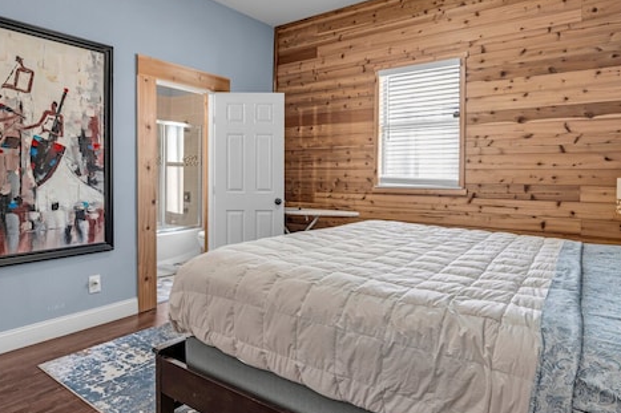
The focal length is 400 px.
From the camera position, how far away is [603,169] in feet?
10.2

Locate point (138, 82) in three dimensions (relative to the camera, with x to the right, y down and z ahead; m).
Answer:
(-1.50, -1.08, 3.43)

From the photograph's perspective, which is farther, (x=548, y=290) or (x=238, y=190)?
(x=238, y=190)

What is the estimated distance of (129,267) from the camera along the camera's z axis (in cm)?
349

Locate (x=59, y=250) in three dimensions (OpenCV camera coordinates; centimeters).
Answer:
(-187, 32, 298)

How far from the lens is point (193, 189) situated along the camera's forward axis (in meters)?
6.11

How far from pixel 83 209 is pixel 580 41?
13.5 feet

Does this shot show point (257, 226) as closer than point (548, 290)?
No

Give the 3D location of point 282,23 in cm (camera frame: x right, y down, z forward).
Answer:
(-35, -224, 479)

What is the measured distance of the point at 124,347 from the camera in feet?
9.23

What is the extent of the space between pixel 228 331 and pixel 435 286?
824 millimetres

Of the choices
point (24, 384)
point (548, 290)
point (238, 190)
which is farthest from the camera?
point (238, 190)

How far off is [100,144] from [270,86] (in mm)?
2331

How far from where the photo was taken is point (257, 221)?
4.40 m

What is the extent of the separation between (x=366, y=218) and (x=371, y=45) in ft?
6.02

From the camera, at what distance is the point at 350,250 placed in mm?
2091

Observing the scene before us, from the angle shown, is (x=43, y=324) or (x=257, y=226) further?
(x=257, y=226)

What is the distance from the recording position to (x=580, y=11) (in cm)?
313

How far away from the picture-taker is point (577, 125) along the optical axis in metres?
3.19

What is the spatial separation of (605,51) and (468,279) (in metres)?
2.64

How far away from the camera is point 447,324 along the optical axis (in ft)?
3.95

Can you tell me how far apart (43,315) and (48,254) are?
44 centimetres

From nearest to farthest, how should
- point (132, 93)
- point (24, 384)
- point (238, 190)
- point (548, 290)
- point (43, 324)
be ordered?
point (548, 290), point (24, 384), point (43, 324), point (132, 93), point (238, 190)
